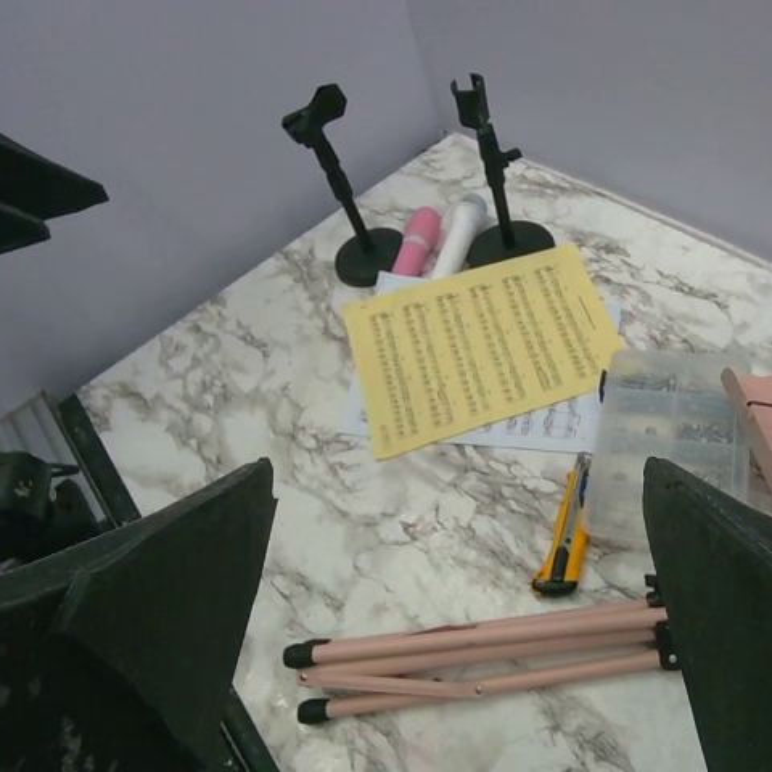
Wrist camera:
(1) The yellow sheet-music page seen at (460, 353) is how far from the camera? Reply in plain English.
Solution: The yellow sheet-music page seen at (460, 353) is at a depth of 73.4 centimeters.
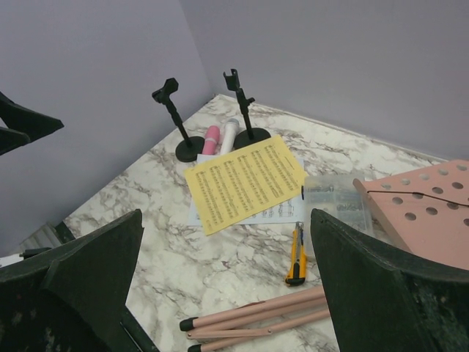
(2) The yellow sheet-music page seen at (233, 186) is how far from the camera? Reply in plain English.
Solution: The yellow sheet-music page seen at (233, 186) is at a depth of 76.9 centimeters.
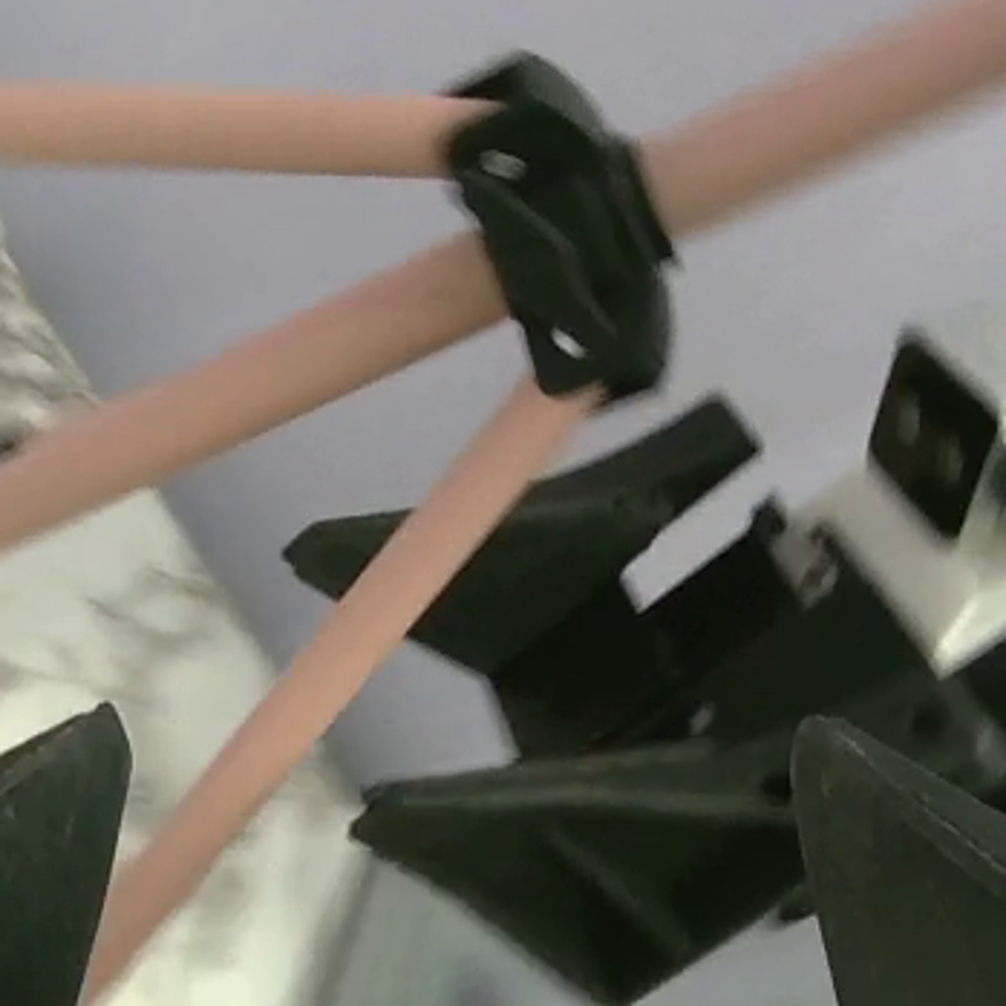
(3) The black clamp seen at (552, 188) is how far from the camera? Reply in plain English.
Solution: The black clamp seen at (552, 188) is at a depth of 18.5 centimeters.
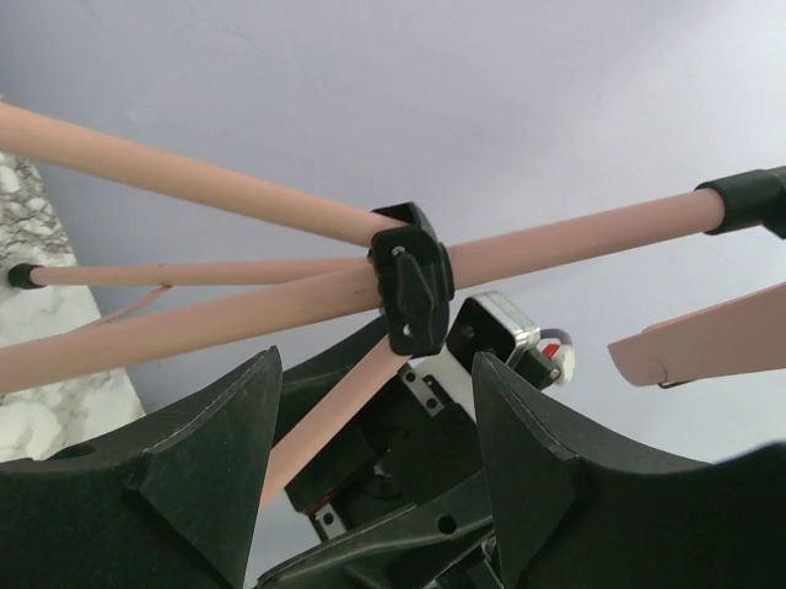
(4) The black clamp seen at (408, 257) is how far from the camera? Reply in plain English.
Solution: The black clamp seen at (408, 257) is at a depth of 17.0 centimeters.
